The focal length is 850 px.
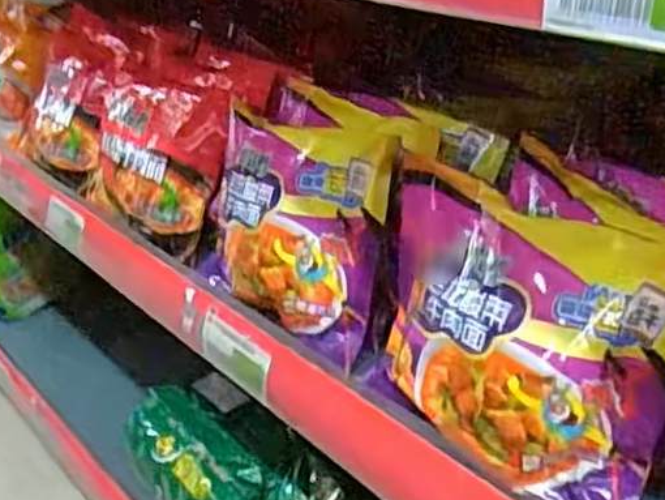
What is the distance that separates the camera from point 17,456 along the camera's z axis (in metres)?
1.030

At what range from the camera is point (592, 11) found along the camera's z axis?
27.2cm

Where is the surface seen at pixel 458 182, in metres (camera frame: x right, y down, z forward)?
(0.069, -0.037, 0.468)

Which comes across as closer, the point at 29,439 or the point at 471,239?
the point at 471,239

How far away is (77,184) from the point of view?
2.553 ft

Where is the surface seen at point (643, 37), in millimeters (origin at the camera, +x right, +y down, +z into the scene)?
(95, -65, 261)

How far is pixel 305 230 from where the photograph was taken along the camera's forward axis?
1.767 feet

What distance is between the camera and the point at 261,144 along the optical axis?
557 millimetres

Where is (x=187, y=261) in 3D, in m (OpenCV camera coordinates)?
(-0.113, 0.009, 0.655)

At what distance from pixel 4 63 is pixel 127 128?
0.268m

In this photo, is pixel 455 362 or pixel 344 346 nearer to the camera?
pixel 455 362

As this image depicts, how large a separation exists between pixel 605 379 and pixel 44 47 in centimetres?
67.7

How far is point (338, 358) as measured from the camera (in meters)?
0.537

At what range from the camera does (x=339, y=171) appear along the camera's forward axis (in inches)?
20.74

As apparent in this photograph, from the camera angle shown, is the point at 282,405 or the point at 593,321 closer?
the point at 593,321

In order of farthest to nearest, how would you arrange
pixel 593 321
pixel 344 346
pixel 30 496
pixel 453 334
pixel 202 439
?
pixel 30 496 > pixel 202 439 > pixel 344 346 > pixel 453 334 > pixel 593 321

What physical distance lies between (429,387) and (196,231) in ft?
0.861

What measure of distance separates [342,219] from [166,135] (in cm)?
18.8

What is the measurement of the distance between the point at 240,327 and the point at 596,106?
27.8cm

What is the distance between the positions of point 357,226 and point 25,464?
2.267 ft

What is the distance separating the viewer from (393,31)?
25.16 inches

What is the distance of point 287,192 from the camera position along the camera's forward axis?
543mm

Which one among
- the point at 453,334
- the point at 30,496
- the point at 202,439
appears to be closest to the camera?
the point at 453,334
